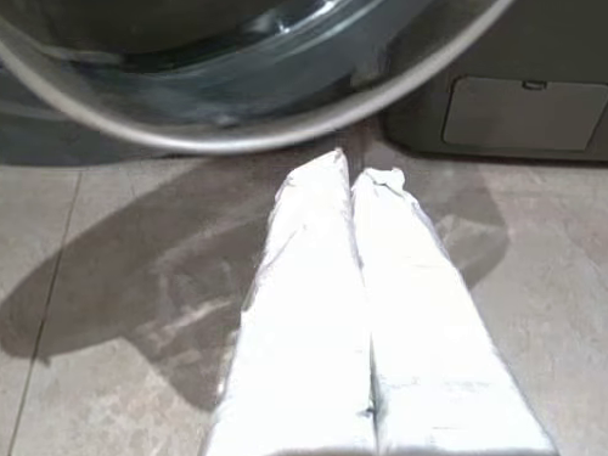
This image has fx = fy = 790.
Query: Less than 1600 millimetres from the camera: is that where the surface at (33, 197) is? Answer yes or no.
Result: Yes.
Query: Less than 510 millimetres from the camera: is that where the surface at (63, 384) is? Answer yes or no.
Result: No.
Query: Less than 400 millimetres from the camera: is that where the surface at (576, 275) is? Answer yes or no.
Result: No.
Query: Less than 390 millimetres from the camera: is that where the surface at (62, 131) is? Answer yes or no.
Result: No.
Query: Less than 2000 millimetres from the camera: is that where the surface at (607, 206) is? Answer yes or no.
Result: Yes.
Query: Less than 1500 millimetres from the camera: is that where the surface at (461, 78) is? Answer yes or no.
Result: Yes.
